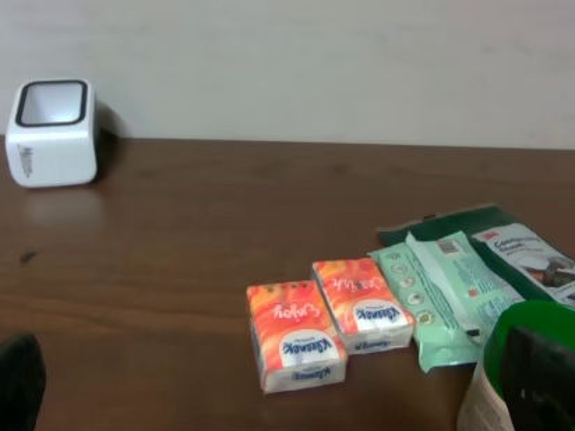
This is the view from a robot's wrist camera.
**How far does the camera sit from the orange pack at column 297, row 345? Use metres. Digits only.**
0.281

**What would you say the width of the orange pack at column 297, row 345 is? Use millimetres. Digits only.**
53

